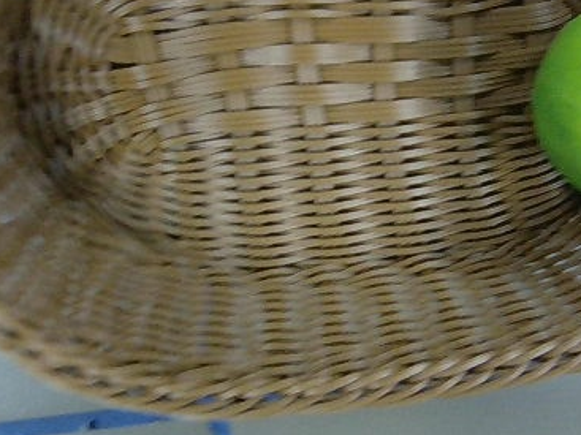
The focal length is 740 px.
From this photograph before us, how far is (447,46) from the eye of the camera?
29.8cm

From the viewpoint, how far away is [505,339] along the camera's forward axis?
289 mm

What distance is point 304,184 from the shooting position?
1.015ft

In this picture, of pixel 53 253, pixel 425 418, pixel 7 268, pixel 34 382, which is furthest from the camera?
pixel 425 418

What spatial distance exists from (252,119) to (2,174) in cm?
9.7

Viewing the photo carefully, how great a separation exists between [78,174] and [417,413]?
197mm

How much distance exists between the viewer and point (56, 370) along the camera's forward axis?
26.1 cm

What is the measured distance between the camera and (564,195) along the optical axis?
0.323 metres

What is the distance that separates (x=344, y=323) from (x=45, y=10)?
0.554 feet

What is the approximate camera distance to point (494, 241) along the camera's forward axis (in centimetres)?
32.6

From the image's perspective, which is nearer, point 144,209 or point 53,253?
point 53,253

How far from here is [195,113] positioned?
0.297 m

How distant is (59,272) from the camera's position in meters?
0.283

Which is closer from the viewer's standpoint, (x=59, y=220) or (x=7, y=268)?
(x=7, y=268)

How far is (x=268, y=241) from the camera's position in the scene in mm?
316

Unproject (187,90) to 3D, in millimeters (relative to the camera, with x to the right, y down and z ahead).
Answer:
(-41, -51, 295)

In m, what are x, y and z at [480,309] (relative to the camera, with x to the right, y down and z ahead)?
(0.079, 0.038, 0.302)

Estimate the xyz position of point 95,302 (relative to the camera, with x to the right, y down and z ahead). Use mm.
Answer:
(-74, 32, 284)

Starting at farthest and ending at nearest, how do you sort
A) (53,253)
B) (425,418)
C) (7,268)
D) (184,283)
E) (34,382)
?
(425,418) > (34,382) > (184,283) > (53,253) > (7,268)

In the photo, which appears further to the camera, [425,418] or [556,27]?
[425,418]

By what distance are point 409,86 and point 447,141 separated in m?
0.029

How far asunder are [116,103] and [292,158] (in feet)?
0.241

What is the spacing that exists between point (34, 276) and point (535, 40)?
220 millimetres
